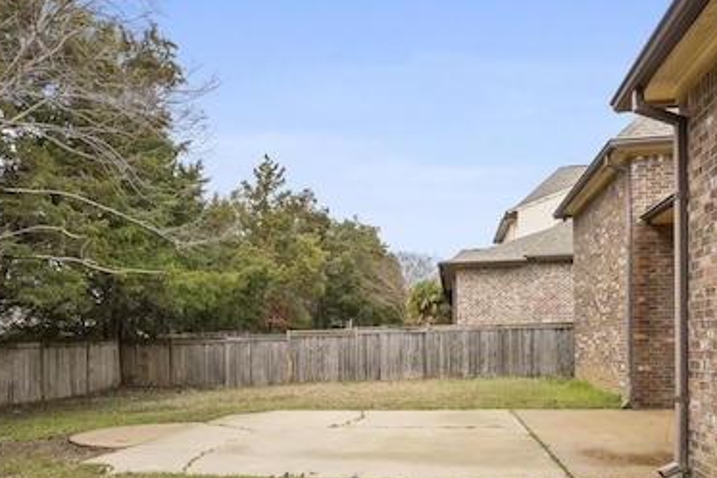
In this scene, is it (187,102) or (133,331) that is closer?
(187,102)

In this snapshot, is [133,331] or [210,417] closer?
[210,417]

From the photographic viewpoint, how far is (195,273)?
48.9ft

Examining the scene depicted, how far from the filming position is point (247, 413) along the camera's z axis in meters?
9.49

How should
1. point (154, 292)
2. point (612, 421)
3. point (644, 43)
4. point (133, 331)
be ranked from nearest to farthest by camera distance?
point (644, 43)
point (612, 421)
point (154, 292)
point (133, 331)

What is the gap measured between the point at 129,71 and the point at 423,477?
8.00 metres

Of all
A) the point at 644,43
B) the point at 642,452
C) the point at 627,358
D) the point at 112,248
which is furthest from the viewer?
the point at 112,248

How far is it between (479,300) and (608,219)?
10.6 m

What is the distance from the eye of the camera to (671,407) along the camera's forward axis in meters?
8.79

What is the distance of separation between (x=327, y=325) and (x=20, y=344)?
78.1 ft

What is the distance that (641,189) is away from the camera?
9136mm

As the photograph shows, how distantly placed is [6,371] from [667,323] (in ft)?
38.2

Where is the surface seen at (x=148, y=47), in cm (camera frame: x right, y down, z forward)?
(-356, -322, 1069)

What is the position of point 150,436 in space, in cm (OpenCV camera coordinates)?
(-256, 244, 736)

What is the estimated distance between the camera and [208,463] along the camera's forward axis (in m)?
5.62

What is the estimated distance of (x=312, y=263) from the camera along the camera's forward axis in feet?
97.1

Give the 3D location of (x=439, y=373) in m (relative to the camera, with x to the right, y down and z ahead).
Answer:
(2.07, 3.53, 16.22)

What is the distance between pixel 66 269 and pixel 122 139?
2.46 meters

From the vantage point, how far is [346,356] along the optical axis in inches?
651

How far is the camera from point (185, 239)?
1280cm

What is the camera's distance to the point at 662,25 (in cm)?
437

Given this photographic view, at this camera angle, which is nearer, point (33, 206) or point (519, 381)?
point (33, 206)

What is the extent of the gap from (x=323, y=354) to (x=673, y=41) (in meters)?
13.3
